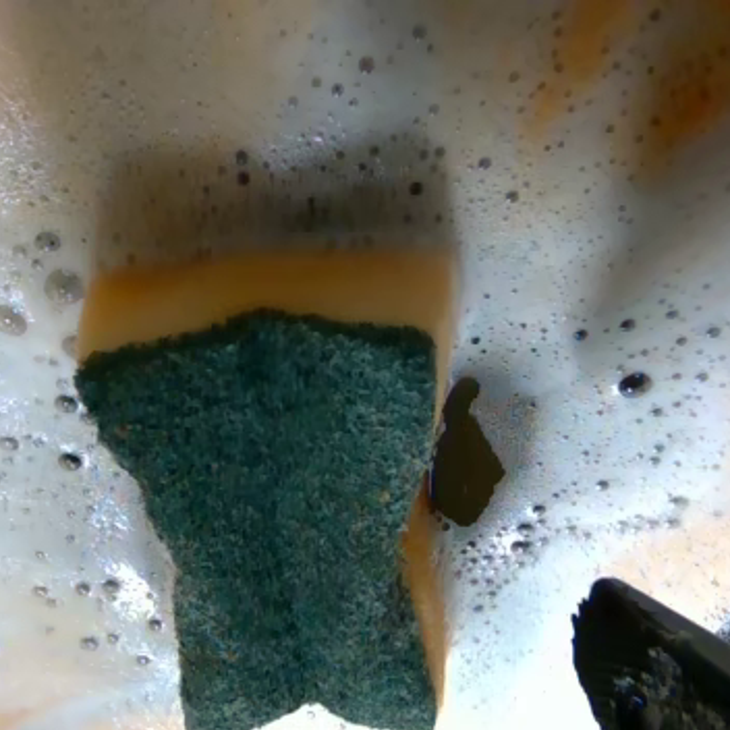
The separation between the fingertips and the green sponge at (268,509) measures 1.4cm.
